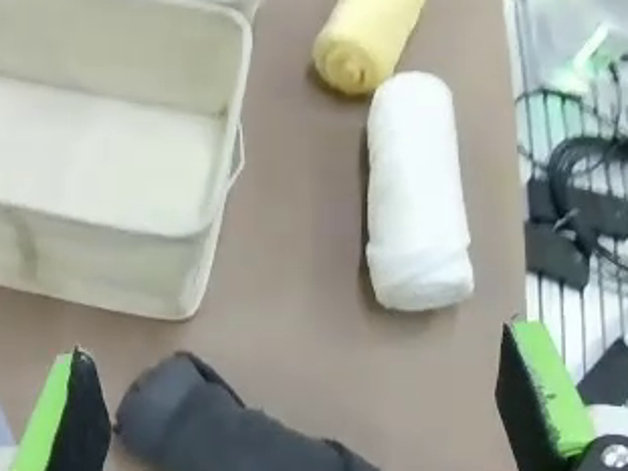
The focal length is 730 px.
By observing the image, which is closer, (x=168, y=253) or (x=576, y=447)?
(x=576, y=447)

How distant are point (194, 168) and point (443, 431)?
31.7 cm

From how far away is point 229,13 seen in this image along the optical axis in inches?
22.52

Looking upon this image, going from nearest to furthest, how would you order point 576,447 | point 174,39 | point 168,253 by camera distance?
point 576,447 < point 168,253 < point 174,39

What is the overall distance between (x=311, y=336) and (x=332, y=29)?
11.42 inches

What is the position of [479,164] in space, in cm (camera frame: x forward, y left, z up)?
(73.7, -17.1, 6.9)

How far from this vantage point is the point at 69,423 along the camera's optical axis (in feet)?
0.378

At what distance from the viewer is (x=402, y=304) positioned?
0.611m

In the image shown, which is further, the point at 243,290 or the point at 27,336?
the point at 243,290

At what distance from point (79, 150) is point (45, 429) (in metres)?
0.562

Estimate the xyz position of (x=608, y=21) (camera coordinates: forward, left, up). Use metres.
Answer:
(0.962, -0.430, 0.292)

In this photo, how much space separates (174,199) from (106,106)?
0.120m

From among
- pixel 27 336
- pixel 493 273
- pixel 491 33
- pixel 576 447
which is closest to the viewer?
pixel 576 447

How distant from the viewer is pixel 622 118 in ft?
3.318

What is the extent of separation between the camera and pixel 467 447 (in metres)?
0.591

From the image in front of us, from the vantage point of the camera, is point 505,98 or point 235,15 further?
point 505,98

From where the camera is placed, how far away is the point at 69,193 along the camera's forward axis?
61.3 cm

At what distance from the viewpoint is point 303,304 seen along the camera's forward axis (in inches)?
24.43

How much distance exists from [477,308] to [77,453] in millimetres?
573

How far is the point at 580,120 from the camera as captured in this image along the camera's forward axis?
3.314 feet

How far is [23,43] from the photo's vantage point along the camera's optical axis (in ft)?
2.024

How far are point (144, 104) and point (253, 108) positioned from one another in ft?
0.352

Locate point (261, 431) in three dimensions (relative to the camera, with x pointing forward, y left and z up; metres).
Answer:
(0.487, 0.033, -0.134)
